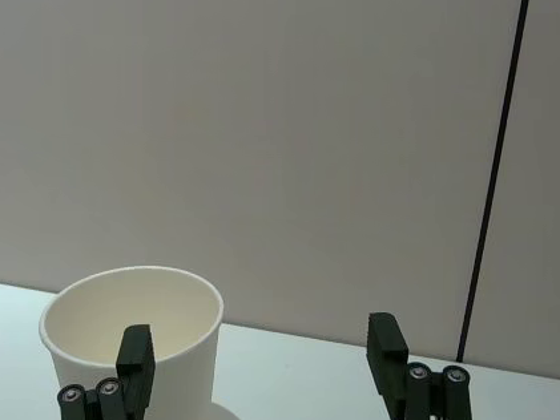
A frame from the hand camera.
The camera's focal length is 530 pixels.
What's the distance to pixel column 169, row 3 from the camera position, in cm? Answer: 35.5
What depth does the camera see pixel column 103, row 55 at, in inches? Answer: 15.0
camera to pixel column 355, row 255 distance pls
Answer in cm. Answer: 40.2
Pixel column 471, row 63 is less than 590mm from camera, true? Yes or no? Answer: Yes
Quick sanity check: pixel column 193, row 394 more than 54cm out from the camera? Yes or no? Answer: No
